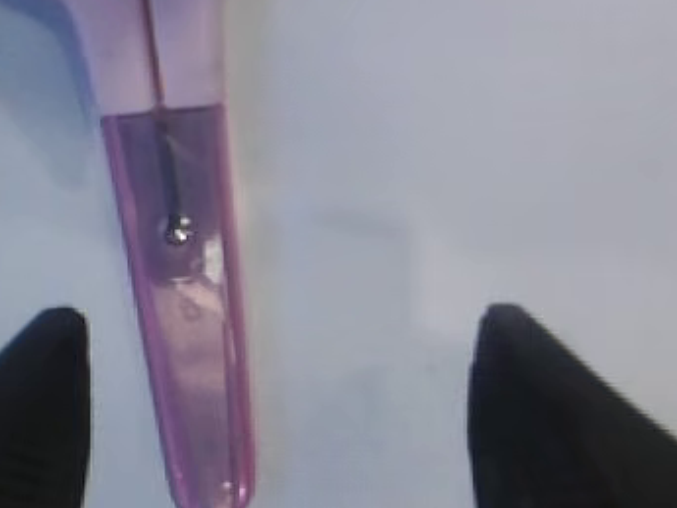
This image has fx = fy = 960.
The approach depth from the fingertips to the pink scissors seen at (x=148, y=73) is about 0.035m.
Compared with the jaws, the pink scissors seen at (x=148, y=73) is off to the left.
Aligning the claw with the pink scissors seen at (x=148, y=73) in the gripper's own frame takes 0.020m left and 0.028m up.
